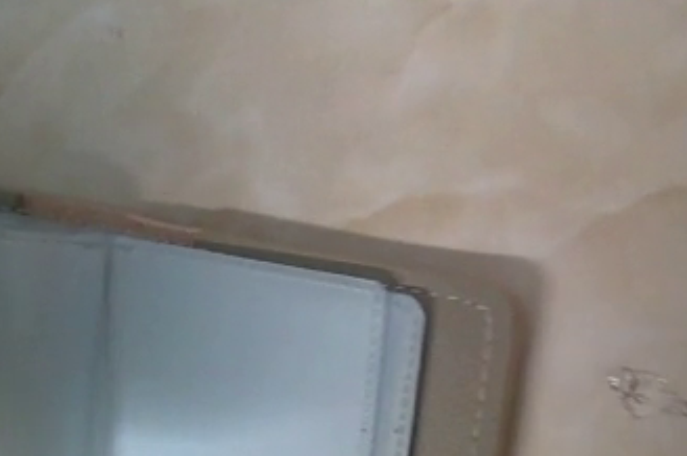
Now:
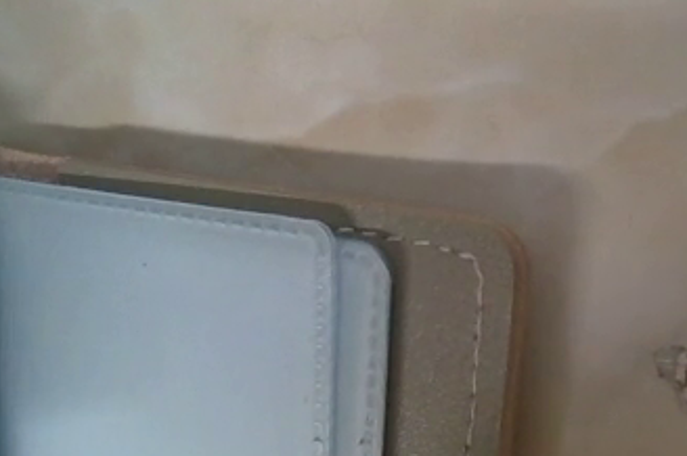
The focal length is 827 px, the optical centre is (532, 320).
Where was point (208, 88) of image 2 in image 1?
[300, 184]
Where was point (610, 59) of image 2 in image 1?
[580, 172]
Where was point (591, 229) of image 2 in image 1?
[566, 286]
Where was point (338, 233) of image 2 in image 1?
[390, 288]
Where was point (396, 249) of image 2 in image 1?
[430, 302]
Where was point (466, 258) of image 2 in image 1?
[480, 308]
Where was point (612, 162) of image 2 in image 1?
[580, 241]
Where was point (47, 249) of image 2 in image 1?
[182, 294]
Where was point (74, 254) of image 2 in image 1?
[202, 298]
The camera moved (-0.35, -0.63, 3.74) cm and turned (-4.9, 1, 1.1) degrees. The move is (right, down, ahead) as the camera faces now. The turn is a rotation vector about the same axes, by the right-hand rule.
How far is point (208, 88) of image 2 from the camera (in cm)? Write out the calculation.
Same point in image 1: (300, 184)
Lens distortion: small
With the camera's turn undone = (300, 184) rotated by (4.9, -1, -1.1) degrees = (277, 114)
Disparity in x = 277 - 208 = 69 px
Pixels from centre = 277 - 532 = -255 px
Depth = (focal length × move right - pixels from centre × move ahead) / disparity = (827 × (-0.35) - (-255) × 3.74) / 69 = (-289.45 - (-953.7)) / 69 = 664.25 / 69 = 9.6 cm
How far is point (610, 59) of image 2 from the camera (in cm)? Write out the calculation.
Same point in image 1: (580, 172)
Lens distortion: small
With the camera's turn undone = (580, 172) rotated by (4.9, -1, -1.1) degrees = (563, 97)
Disparity in x = 563 - 610 = -47 px
Pixels from centre = 563 - 532 = 31 px
Depth = (focal length × move right - pixels from centre × move ahead) / disparity = (827 × (-0.35) - 31 × 3.74) / (-47) = (-289.45 - 115.94) / (-47) = -405.39 / (-47) = 8.6 cm
